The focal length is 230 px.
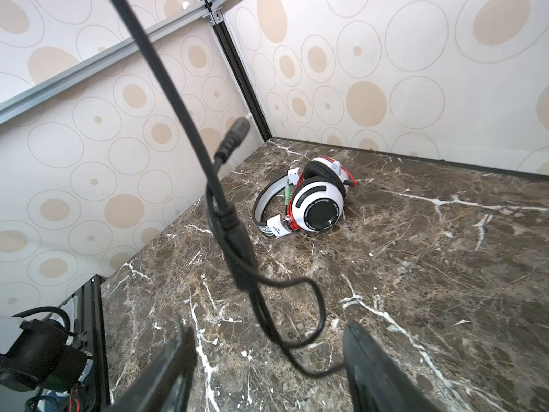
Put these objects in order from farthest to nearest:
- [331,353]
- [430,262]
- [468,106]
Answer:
[468,106] → [430,262] → [331,353]

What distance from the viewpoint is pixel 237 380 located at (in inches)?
13.29

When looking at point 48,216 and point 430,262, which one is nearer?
point 430,262

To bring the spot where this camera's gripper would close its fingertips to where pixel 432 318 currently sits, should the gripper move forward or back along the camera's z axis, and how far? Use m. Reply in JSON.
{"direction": "forward", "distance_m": 0.201}

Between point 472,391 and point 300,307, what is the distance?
21.1 centimetres

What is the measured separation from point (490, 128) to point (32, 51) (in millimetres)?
940

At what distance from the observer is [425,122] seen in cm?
47.6

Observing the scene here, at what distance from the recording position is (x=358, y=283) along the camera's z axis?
364mm

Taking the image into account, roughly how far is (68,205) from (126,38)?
443mm

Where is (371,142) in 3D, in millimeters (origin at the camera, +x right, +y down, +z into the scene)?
(251, -155, 601)

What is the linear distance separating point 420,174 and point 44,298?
998 mm

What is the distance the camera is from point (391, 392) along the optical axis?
0.203 ft

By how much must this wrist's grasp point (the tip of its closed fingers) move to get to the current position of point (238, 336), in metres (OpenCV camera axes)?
(-0.056, 0.152, 0.287)

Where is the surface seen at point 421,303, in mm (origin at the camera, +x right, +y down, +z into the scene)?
(196, 121, 312)

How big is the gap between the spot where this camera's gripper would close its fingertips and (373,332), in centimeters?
27.6

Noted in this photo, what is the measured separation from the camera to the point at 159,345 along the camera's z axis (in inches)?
17.08

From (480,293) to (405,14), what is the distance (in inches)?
16.49

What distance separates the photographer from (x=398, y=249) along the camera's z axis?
37.6 centimetres

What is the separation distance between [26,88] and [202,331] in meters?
0.64

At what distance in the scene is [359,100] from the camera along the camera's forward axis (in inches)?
21.76

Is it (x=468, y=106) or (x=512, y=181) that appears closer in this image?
(x=512, y=181)

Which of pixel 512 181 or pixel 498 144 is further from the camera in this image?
pixel 498 144

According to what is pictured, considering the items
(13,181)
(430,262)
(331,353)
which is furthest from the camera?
(13,181)

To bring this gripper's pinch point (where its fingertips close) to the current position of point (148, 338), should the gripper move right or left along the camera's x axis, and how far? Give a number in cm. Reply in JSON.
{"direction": "left", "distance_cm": 24.8}

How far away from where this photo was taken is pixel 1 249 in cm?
55.9

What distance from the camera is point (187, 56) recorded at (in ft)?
2.28

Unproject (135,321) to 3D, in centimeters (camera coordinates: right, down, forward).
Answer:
(-30.4, 23.6, 50.3)
